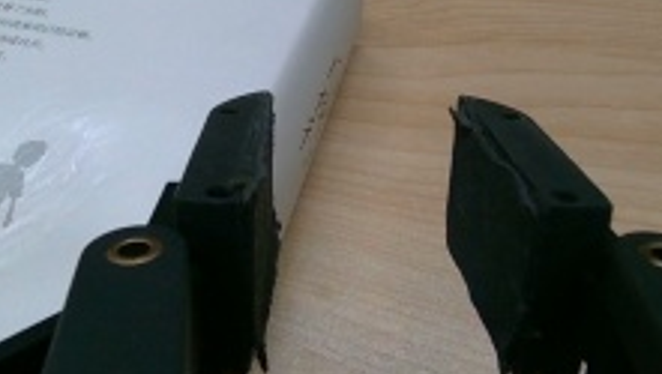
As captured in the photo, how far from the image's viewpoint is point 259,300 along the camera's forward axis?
0.266 feet

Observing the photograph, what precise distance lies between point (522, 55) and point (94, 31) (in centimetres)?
13.8

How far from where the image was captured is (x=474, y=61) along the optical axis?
0.716 feet

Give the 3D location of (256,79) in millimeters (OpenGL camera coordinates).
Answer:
(-18, 26, -156)

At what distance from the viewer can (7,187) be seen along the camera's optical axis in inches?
5.25

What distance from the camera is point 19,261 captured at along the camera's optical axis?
123mm

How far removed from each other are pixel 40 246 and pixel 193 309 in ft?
0.234

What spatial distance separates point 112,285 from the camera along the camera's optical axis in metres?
0.066

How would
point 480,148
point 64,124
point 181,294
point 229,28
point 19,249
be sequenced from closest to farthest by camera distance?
point 181,294 < point 480,148 < point 19,249 < point 64,124 < point 229,28

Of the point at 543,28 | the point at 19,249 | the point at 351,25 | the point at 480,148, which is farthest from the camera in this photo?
the point at 543,28

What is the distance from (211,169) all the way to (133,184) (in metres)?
0.060

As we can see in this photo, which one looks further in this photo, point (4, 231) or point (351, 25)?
point (351, 25)

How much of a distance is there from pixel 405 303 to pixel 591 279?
0.088 m

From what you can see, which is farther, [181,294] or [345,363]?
[345,363]

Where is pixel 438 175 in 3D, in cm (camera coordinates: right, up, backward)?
(3.0, 0.4, -18.7)

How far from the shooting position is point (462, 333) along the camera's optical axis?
0.156 metres

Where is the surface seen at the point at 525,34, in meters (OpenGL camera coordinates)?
(0.068, 0.054, -0.227)

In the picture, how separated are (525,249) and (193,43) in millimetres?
114

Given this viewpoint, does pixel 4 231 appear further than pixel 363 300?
No

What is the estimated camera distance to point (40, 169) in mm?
137

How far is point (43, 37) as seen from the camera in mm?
165

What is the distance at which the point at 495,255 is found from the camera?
85 mm

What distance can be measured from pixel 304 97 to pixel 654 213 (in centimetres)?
9.9
